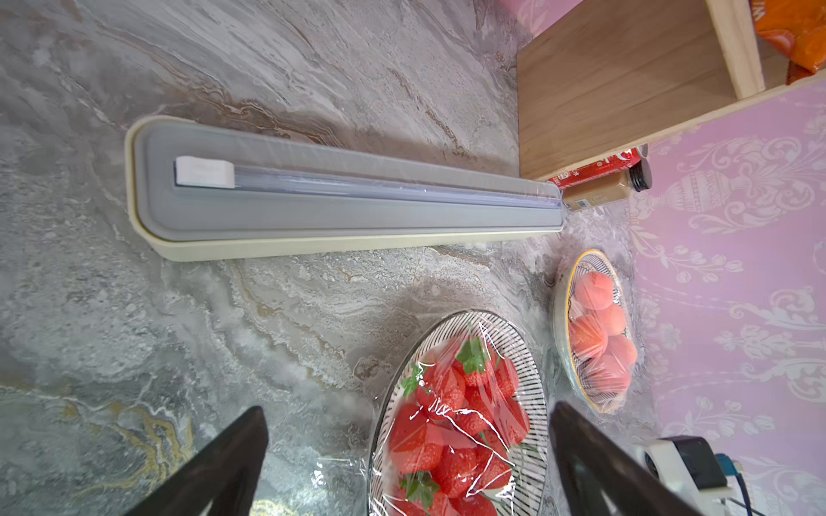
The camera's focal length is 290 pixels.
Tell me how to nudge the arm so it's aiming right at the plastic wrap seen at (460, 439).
right by 0.038m, down by 0.127m

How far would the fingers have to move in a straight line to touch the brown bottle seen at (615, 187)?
0.440m

